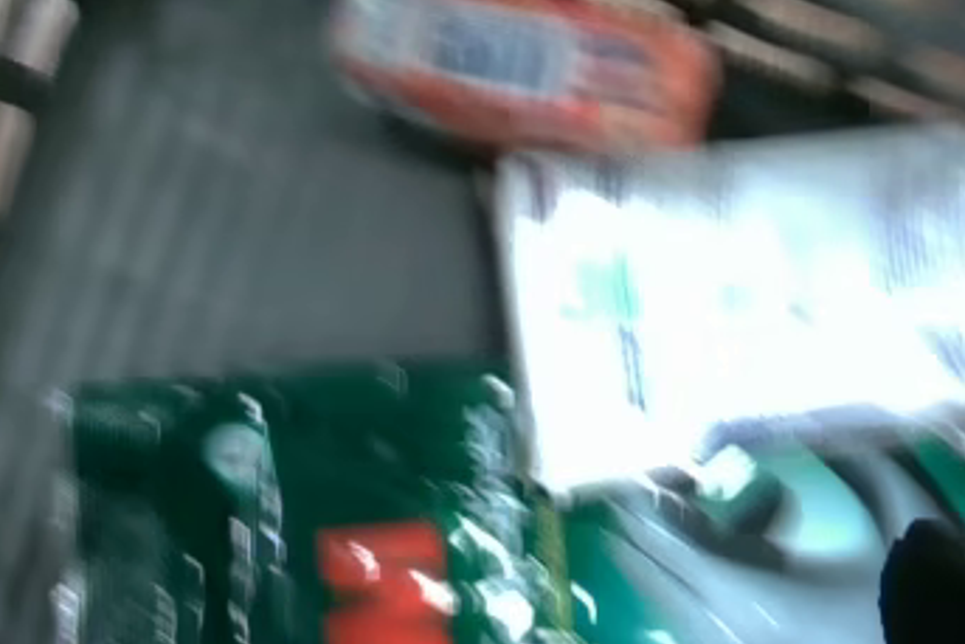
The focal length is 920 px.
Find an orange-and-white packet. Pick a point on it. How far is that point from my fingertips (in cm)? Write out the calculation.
Where the fingertips would meet: at (412, 578), depth ≈ 9.5 cm
Orange-and-white packet: at (521, 68), depth ≈ 17.9 cm
Forward = object depth − fingertip depth = 17.9 − 9.5 = 8.4 cm
Right of the fingertips ≈ 2.1 cm
Down from the fingertips ≈ -7.0 cm
Total distance = √(forward² + right² + down²) = √(8.4² + 2.1² + (-7.0)²) = 11.1 cm
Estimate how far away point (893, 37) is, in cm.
18.4
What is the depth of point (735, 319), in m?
0.21
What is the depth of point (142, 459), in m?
0.23
